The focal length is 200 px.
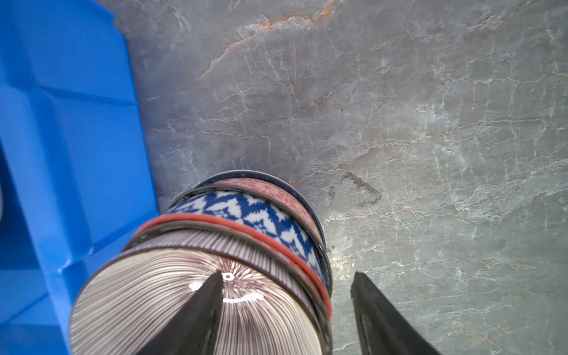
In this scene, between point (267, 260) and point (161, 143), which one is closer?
point (267, 260)

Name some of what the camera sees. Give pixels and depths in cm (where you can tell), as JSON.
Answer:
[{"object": "top striped bowl", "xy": [147, 295]}, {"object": "worktop", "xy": [399, 123], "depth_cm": 17.7}]

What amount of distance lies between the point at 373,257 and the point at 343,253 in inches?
1.18

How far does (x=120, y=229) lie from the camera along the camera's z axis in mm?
154

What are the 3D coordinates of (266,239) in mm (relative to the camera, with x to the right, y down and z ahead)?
(-9, 27, 82)

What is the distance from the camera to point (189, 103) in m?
0.19

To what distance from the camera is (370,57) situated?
169 mm

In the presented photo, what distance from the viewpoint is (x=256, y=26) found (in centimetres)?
17.0

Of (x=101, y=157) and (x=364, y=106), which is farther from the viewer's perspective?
(x=364, y=106)

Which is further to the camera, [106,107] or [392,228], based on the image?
[392,228]

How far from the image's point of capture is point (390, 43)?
0.17 meters

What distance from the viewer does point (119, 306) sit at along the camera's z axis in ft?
0.30

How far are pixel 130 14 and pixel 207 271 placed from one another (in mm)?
215

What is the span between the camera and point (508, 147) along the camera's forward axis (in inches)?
6.89

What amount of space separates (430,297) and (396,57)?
223 millimetres

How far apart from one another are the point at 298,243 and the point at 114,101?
0.18 meters

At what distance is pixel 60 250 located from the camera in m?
0.11

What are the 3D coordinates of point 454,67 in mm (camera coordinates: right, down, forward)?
(140, -81, 166)
